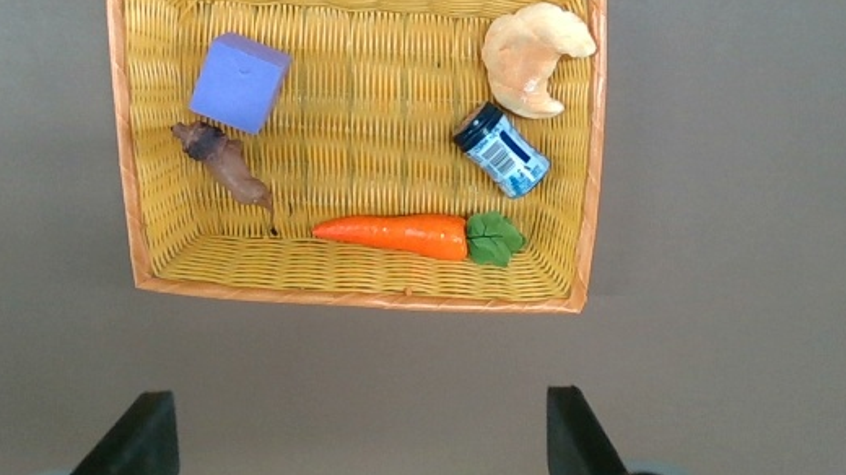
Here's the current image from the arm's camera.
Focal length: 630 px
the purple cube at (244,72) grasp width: 2.5 in
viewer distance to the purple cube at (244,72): 19.8 in
